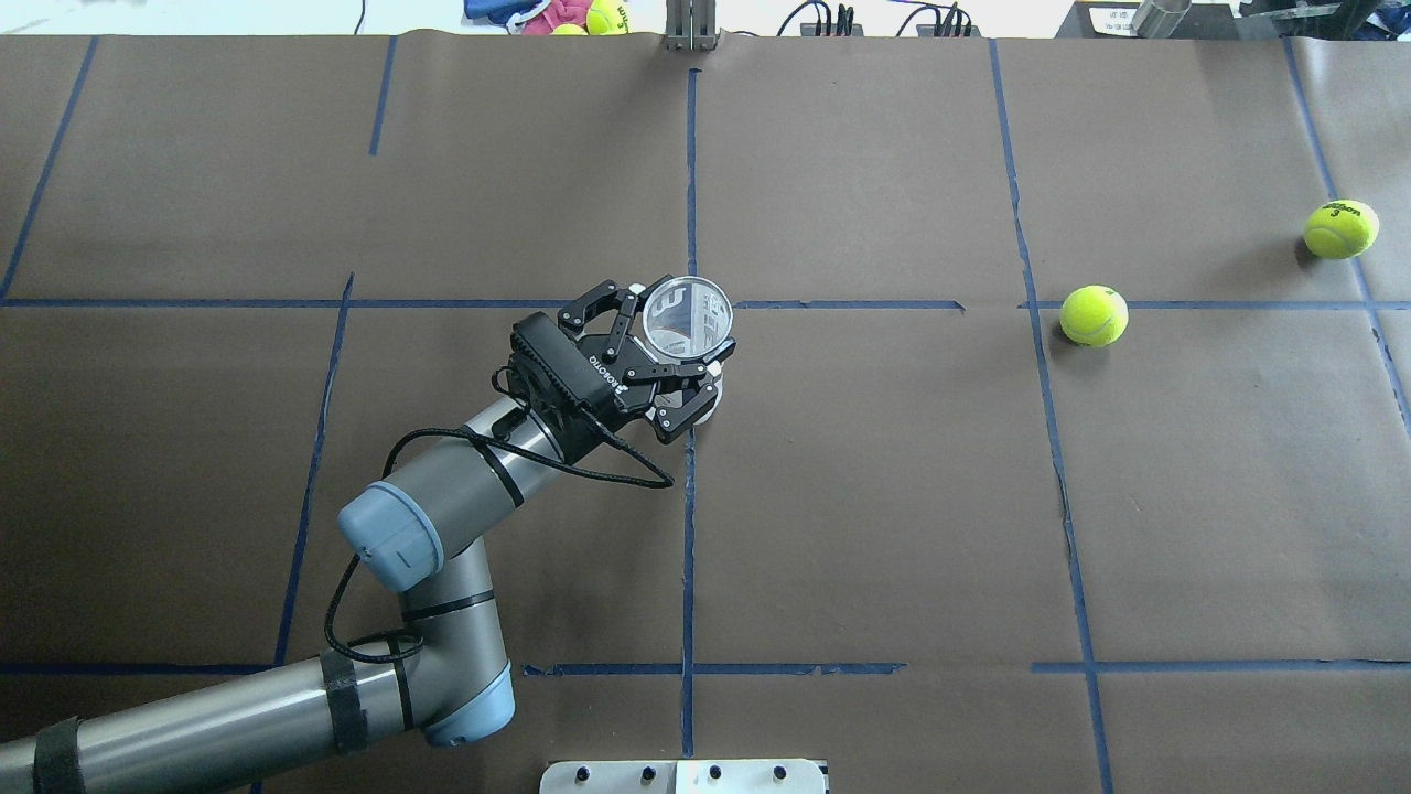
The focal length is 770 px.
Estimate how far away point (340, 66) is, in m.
1.020
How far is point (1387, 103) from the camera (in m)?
1.012
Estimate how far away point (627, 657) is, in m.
0.760
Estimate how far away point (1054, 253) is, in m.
0.927
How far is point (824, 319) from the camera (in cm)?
89.2
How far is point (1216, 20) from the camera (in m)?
1.101
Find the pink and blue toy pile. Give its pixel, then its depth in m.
(520, 18), 1.166 m
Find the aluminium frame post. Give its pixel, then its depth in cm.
(689, 23), 99.0 cm
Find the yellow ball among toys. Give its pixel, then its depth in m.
(604, 18), 1.115 m
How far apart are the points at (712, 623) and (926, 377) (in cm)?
35.8
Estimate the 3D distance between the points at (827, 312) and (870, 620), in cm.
34.4
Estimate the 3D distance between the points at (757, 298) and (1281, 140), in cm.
71.2
